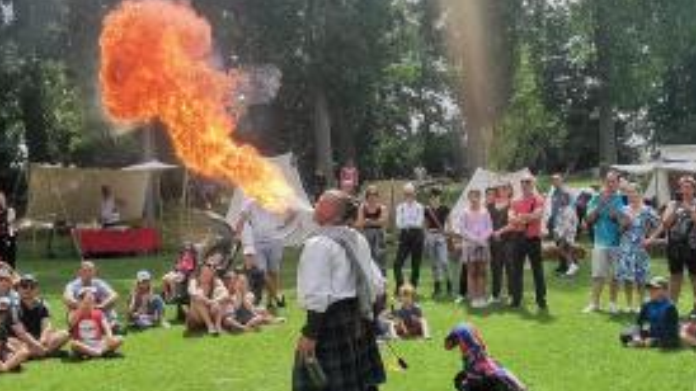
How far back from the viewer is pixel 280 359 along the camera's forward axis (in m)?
11.4

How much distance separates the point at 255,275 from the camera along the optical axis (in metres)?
15.1

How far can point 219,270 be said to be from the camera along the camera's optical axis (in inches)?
590

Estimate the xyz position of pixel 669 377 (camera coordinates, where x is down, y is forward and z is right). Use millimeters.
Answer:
(1838, 9502, 3256)

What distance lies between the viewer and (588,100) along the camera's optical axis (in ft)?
209

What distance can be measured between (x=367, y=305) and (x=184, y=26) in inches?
167

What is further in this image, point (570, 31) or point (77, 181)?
point (570, 31)

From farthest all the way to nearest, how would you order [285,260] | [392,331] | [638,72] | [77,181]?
1. [638,72]
2. [77,181]
3. [285,260]
4. [392,331]

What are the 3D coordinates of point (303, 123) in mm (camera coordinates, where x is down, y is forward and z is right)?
(-2740, 37115, -1653)

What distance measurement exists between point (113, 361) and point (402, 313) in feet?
12.3

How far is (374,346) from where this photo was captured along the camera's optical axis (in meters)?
7.28

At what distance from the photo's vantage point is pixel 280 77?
1296 inches

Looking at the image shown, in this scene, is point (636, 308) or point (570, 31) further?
point (570, 31)

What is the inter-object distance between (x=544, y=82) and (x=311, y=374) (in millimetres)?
45207

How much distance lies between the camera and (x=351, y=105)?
1316 inches

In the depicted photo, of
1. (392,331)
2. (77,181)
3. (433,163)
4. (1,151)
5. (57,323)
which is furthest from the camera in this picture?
(433,163)

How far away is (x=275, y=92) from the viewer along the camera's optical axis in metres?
33.4

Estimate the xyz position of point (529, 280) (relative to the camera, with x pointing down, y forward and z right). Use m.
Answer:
(1.60, 17.86, 3.42)

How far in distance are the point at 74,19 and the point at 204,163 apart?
75.1ft

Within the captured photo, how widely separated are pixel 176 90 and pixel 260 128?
2750 centimetres

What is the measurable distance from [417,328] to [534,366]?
269 centimetres

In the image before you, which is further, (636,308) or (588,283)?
(588,283)

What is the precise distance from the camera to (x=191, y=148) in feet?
31.8
